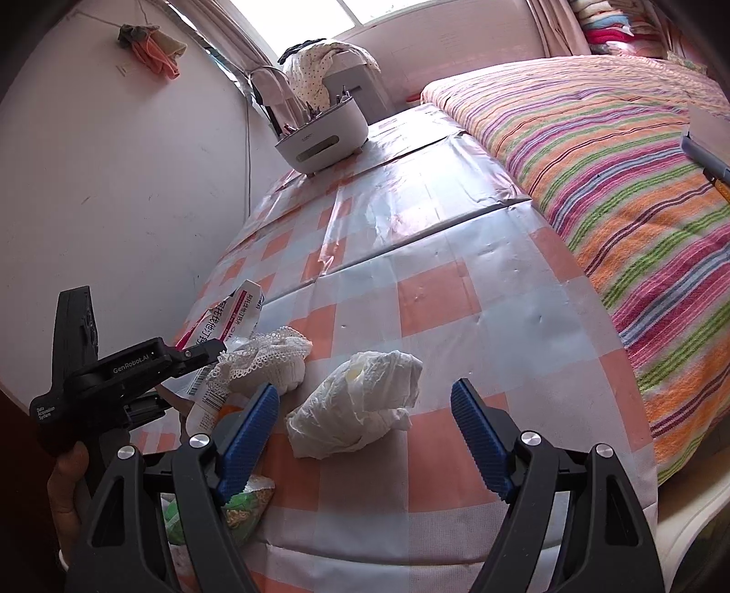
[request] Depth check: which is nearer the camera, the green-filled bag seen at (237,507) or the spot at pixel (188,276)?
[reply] The green-filled bag seen at (237,507)
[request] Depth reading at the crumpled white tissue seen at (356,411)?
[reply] 13.3cm
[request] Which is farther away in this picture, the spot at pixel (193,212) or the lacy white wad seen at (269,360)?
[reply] The spot at pixel (193,212)
